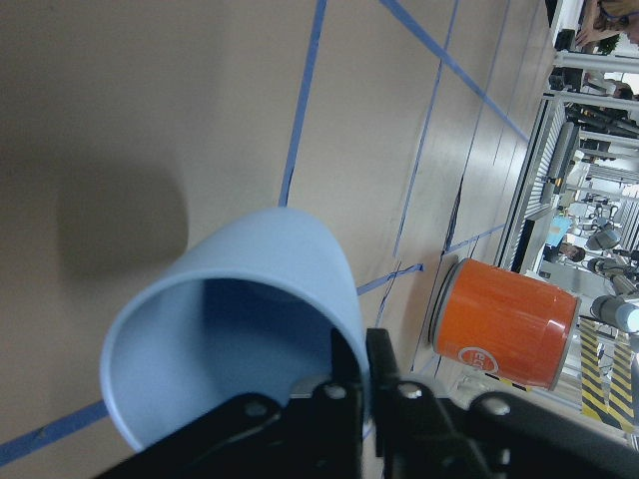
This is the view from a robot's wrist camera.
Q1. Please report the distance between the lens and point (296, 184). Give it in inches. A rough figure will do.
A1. 12 in

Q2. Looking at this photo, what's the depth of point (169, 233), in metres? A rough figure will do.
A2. 0.21 m

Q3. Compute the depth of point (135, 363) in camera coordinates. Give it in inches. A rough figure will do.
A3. 6 in

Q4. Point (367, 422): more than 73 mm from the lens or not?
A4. Yes

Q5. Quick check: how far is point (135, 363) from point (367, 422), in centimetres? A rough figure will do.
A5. 7 cm

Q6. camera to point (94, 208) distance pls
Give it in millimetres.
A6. 178 mm

